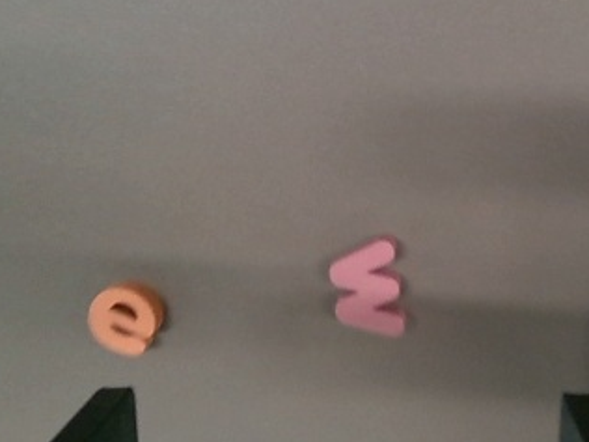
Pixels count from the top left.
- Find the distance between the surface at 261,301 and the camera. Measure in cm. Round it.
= 28
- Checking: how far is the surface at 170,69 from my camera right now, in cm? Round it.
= 26
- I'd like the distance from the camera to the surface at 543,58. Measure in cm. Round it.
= 23
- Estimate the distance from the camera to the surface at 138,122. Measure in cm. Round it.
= 26
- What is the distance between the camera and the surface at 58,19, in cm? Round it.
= 26
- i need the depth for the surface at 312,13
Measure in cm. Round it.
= 24
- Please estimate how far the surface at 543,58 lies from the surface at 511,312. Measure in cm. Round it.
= 9
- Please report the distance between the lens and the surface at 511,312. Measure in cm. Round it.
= 26
